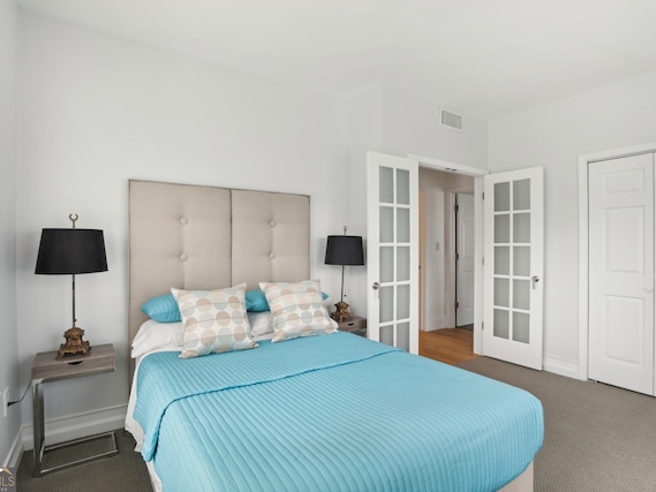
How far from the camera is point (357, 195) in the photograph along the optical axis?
12.0 ft

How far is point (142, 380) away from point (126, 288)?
2.70ft

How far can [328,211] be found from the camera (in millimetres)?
3629

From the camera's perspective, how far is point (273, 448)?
127 cm

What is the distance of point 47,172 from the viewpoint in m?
2.32

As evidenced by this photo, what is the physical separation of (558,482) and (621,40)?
2.98m

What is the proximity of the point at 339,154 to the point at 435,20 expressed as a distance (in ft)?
4.92

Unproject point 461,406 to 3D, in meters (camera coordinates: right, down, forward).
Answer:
(0.56, 0.67, 1.60)

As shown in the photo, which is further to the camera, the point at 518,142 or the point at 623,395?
the point at 518,142

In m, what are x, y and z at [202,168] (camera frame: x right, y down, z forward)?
(-0.99, -0.61, 2.90)

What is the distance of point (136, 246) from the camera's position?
2.55m

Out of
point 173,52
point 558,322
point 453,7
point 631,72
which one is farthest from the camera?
point 558,322

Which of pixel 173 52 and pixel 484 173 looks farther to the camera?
pixel 484 173

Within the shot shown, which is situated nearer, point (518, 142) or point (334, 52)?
point (334, 52)

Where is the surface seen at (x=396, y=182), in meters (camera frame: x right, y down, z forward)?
(0.62, -0.58, 3.47)

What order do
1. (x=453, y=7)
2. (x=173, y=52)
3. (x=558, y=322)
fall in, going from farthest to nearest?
(x=558, y=322) → (x=173, y=52) → (x=453, y=7)

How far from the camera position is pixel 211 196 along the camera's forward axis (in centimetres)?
287

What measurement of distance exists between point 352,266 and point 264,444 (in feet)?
8.20

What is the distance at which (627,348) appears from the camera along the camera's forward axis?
11.4 feet

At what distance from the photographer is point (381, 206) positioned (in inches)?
133

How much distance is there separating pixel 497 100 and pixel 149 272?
364cm

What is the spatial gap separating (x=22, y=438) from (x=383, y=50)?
141 inches

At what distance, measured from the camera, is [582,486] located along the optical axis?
2071 millimetres
